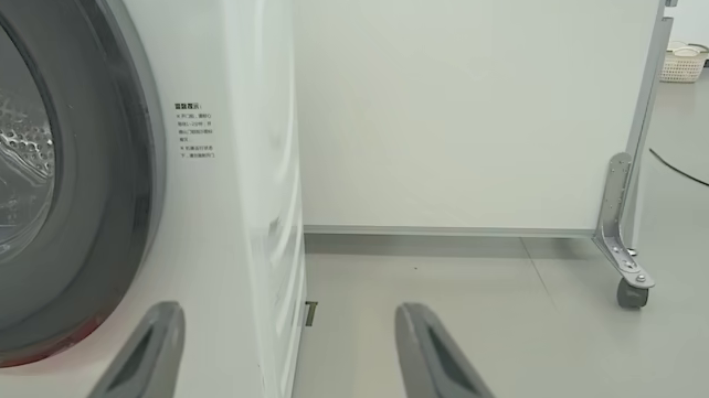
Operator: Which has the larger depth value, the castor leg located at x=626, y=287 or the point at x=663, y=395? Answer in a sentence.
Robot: Out of the castor leg located at x=626, y=287 and the point at x=663, y=395, the one further from the camera is the castor leg located at x=626, y=287.
